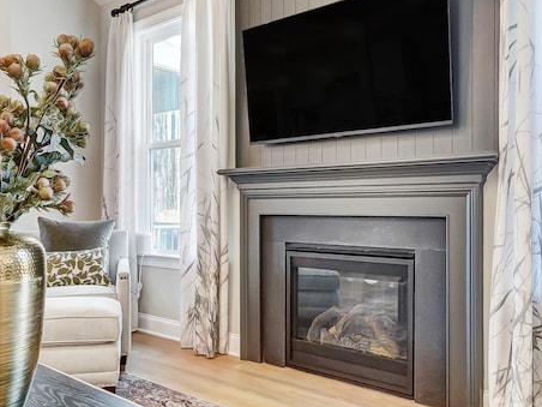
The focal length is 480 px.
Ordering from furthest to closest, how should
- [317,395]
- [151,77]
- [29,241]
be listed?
[151,77] → [317,395] → [29,241]

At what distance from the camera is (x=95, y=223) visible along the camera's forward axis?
3.37 meters

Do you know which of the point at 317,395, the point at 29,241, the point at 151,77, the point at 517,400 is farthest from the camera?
the point at 151,77

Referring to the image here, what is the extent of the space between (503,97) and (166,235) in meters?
2.65

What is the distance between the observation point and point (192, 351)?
3.42 meters

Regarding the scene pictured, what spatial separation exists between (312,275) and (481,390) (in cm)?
111

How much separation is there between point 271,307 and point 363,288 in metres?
0.63

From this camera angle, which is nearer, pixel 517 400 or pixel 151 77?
pixel 517 400

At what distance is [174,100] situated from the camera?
12.9 ft

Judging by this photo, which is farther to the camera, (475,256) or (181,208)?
(181,208)

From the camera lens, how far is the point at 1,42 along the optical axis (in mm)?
3872

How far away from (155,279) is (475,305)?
7.90 feet

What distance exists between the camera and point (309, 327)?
307 centimetres

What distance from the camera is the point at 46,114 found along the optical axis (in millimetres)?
1045

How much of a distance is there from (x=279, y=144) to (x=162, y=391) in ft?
5.50

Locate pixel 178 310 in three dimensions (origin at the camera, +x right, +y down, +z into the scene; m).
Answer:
(-0.73, 0.84, 3.73)

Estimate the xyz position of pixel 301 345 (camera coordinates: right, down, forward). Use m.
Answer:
(0.19, 0.89, 3.06)

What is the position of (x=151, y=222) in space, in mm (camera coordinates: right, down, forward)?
(-1016, 163, 4037)

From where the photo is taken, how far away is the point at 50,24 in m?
4.02

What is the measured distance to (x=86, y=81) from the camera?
13.8 ft

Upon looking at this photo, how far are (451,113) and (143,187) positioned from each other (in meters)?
2.52

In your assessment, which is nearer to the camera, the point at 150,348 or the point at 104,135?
the point at 150,348

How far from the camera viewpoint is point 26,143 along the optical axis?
3.29 feet
